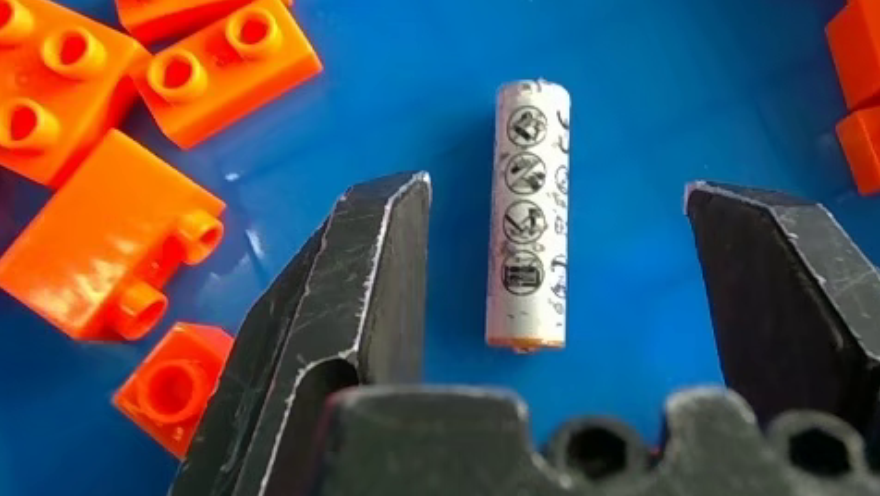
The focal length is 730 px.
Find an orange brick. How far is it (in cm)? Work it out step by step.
Pixel: (93, 263)
Opposite edges: (53, 323), (173, 168)
Apparent size = √((173 - 53)² + (323 - 168)²) = 196 px
True size ≈ 2.9 cm
Distance = focal length × true size / apparent size = 730 × 2.9 / 196 = 10.8 cm
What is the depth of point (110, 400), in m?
0.12
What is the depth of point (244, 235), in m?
0.13
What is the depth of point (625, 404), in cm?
12.4
